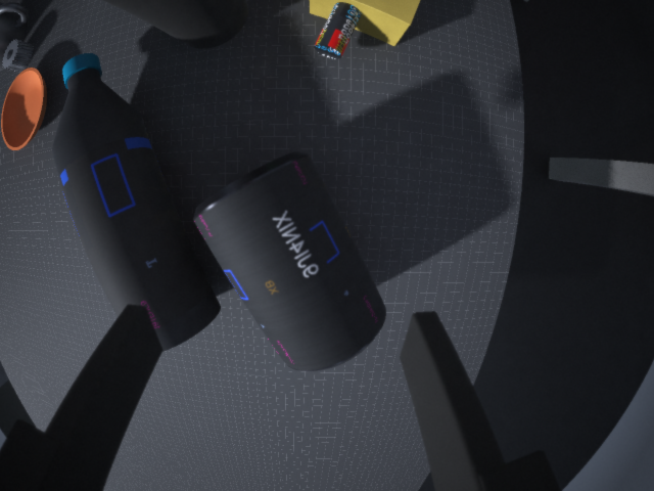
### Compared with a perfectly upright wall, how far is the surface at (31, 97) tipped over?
About 89°

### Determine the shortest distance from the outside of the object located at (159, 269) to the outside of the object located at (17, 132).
About 5.3 cm

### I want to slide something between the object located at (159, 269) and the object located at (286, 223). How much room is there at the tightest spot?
About 1.7 cm

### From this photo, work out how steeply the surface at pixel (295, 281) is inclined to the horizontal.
About 7°

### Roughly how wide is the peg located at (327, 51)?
About 1.8 cm

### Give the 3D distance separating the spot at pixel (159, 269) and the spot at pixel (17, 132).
About 24.6 cm

